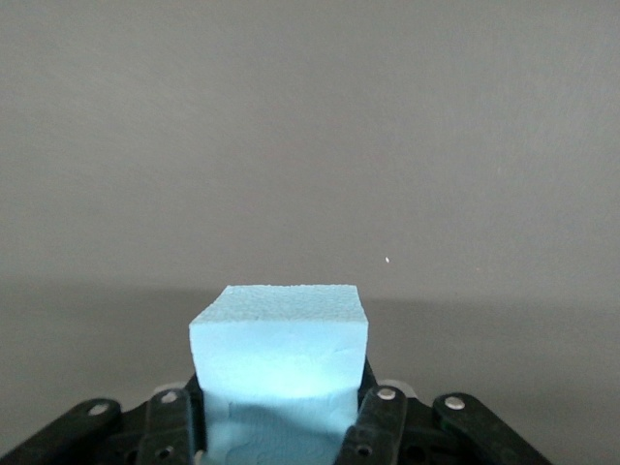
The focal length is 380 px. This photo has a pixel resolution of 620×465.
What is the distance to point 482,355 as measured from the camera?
31.8cm

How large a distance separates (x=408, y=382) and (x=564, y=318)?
14.2 centimetres

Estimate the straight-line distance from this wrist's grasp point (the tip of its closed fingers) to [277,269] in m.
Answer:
0.150

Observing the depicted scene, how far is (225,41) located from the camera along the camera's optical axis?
0.288 m

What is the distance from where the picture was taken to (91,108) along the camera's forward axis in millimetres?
294

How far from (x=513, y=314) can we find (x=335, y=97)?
9.11 inches

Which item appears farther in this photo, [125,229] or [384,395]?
[125,229]

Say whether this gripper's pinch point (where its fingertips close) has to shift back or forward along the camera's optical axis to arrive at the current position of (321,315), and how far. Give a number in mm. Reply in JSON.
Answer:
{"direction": "back", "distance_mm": 46}

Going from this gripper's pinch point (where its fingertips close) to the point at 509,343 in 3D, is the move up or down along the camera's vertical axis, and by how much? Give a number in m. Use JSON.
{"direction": "down", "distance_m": 0.028}

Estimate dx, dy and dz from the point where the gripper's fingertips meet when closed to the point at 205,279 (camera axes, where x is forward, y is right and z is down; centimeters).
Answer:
(14.3, -7.7, -2.7)

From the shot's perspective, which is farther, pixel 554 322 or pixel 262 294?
pixel 554 322

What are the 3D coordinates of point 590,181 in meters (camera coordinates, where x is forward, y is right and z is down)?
(0.300, 0.224, -0.044)

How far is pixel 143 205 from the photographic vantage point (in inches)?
11.87

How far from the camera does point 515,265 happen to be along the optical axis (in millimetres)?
308

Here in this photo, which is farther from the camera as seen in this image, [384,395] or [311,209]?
[311,209]

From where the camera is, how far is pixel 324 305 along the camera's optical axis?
0.414ft

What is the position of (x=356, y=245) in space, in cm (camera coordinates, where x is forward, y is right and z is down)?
(30.9, 3.5, 0.7)

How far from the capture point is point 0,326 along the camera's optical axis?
0.312 m

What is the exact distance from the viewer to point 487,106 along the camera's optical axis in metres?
0.295

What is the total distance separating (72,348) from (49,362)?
0.024 metres

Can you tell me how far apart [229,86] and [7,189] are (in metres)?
0.198

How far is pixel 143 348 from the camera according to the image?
12.33 inches

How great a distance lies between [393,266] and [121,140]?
24.2cm

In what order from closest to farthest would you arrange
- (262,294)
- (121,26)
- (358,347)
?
(358,347) → (262,294) → (121,26)

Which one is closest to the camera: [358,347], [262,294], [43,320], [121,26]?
[358,347]

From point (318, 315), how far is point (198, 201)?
21.2cm

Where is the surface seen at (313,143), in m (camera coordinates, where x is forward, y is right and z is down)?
(0.298, 0.000, -0.074)
